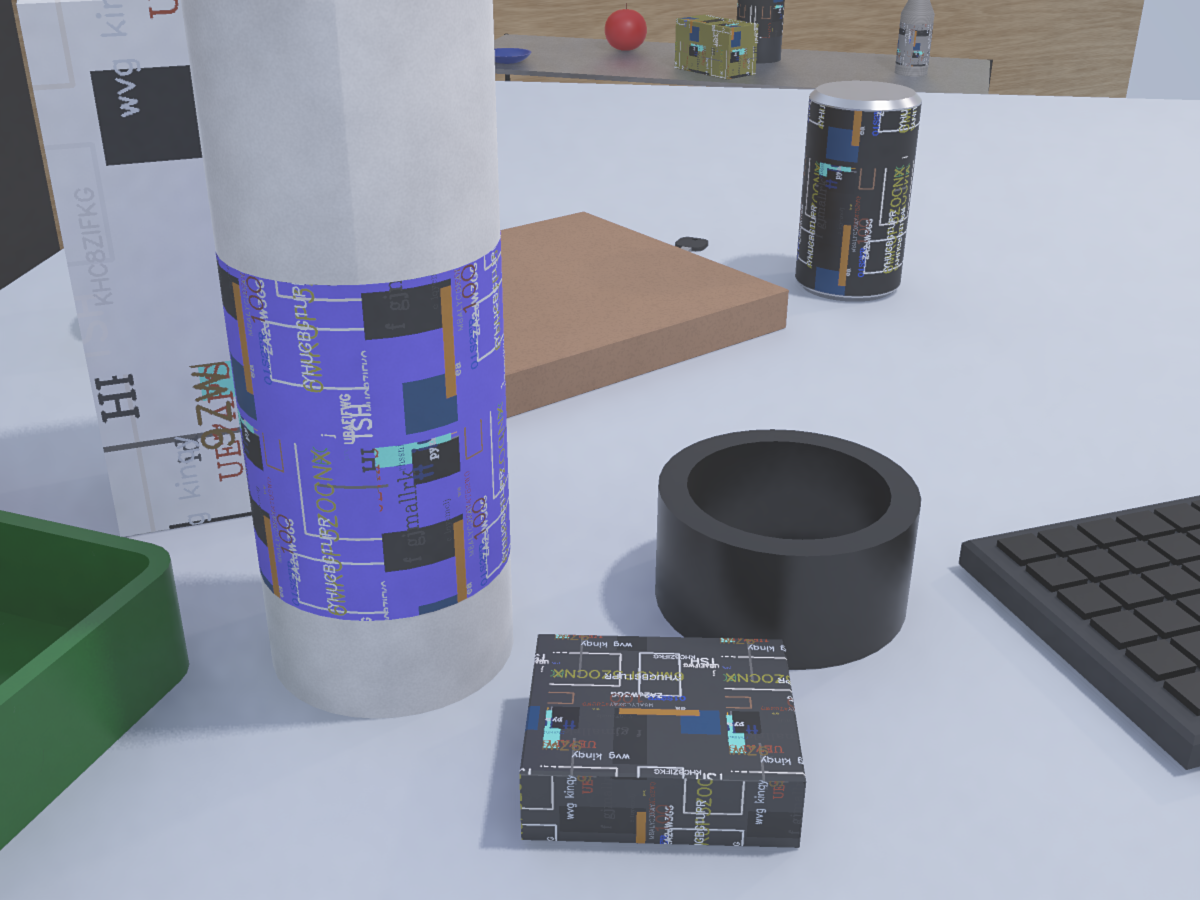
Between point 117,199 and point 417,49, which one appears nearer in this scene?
point 417,49

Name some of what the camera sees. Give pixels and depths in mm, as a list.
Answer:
- can (856, 189): 755 mm

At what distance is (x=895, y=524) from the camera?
45.6 cm

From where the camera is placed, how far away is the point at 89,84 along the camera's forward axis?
1.504 ft

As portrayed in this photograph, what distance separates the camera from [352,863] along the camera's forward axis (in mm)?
376

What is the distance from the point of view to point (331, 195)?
35.2 centimetres

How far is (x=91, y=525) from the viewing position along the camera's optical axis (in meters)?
0.55

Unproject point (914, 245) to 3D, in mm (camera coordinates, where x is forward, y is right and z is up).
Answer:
(888, 218, 142)

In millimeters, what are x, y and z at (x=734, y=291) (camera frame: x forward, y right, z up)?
(735, 77, 91)

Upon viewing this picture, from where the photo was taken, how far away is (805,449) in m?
0.51

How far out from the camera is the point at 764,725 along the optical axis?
39.0 centimetres

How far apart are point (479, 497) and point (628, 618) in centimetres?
9.9

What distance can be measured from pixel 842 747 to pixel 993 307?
0.44 m

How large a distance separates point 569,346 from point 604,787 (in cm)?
32.6

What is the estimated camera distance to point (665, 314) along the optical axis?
2.304ft

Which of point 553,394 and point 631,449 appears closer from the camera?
point 631,449

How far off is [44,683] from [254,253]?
14.5cm
